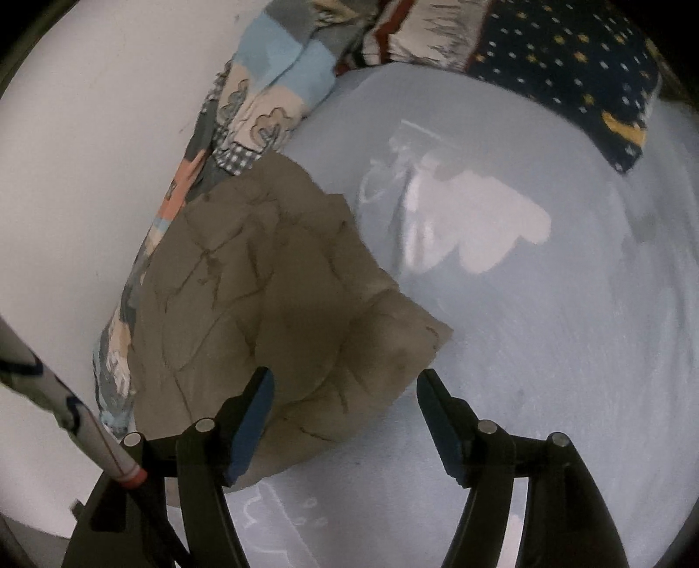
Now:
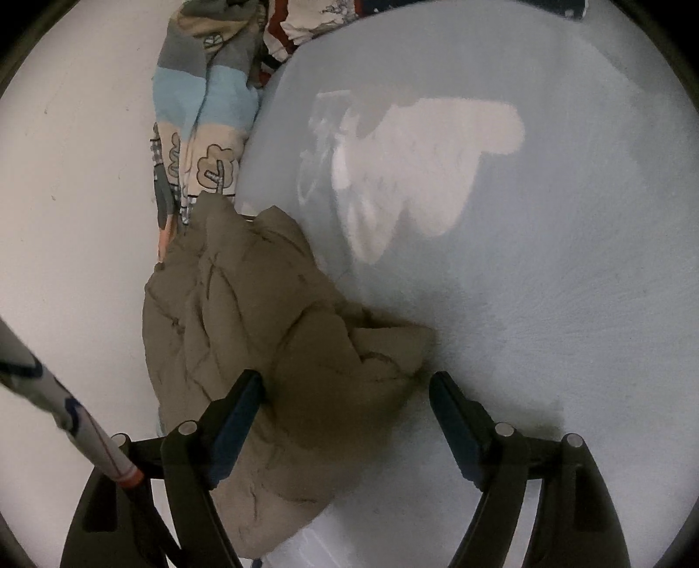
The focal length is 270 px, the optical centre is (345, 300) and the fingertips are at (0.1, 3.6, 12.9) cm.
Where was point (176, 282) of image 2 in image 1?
[220, 218]
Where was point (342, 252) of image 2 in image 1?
[393, 254]
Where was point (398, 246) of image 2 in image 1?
[443, 268]
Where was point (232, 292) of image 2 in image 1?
[324, 249]
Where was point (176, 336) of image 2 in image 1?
[204, 266]
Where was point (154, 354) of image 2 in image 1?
[160, 276]
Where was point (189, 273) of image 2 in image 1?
[238, 215]
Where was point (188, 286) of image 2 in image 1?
[235, 226]
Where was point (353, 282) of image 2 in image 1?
[396, 277]
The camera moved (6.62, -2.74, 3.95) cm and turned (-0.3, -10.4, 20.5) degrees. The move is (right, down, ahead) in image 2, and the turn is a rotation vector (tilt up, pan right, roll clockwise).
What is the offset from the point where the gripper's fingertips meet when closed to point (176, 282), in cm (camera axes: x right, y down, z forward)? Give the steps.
Same point in image 1: (220, 218)
Lens distortion: too large to triangulate
Depth by eye: about 24.0 cm
Right of the camera: about -17.5 cm
Down from the camera: about -1.8 cm
From the fingertips = (right, down, depth) - fingertips = (-17.5, -1.8, 24.0) - (0.1, 3.6, 12.9) = (-17.6, -5.4, 11.1) cm
Would closing now pinch that exact spot? no
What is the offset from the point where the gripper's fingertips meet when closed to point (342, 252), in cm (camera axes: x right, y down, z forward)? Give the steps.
Same point in image 1: (393, 254)
Lens distortion: small
Corrected for the turn = (393, 254) rotated by (0.3, 10.4, -20.5) degrees = (424, 227)
Parallax in x = 424 - 342 = 82 px
Pixels from centre = 424 - 345 = 79 px
Depth = (focal length * move right - pixels from centre * move ahead) / parallax = (270 * 6.62 - 79 * 3.95) / 82 = (1787.4 - 312.05) / 82 = 1475.35 / 82 = 18.0 cm
Right of the camera = (x - centre x) * depth / focal length = (342 - 345) * 18.0 / 270 = -0.2 cm
Down from the camera = (y - centre y) * depth / focal length = (252 - 300) * 18.0 / 270 = -3.2 cm
From the fingertips = (right, down, depth) - fingertips = (-0.2, -3.2, 18.0) - (0.1, 3.6, 12.9) = (-0.3, -6.8, 5.1) cm
Would closing now pinch that exact spot? no
